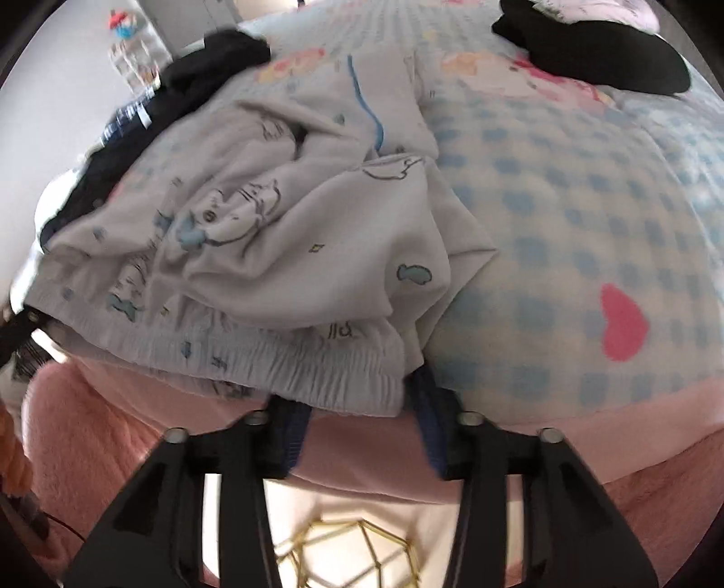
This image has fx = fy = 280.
The point at (559, 146) has a depth from the camera of 12.3 centimeters.
The point at (469, 381) is at a depth of 9.6 centimeters.
Of the two, the point at (301, 301) and the point at (196, 322), the one nearest the camera is the point at (301, 301).
From the viewpoint of this photo, the point at (479, 81) is 18.0 centimeters away.
The point at (301, 301) and the point at (324, 82) are 14.3 centimeters apart.
The z-distance from the camera to the point at (496, 131) is 13.9 centimeters.
The distance separating the point at (479, 81) and the point at (559, 146) is roughly 11.6 centimeters.
